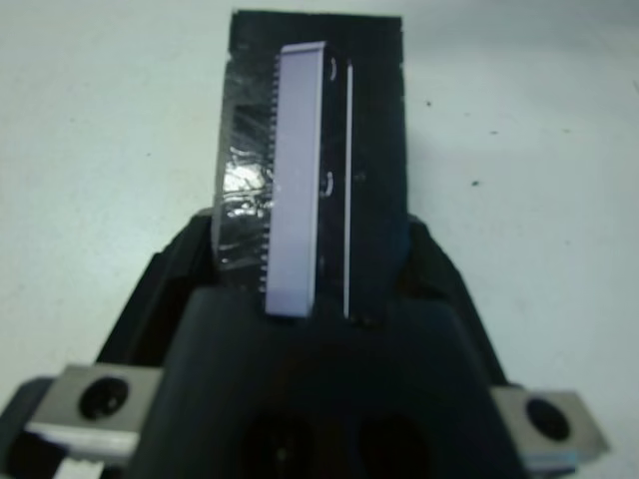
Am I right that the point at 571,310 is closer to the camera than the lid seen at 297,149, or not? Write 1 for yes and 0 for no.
0
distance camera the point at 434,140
Maybe 14.6 centimeters.
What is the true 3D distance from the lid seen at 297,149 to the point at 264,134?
approx 1.3 centimeters
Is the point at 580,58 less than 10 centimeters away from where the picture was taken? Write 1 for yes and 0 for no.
0
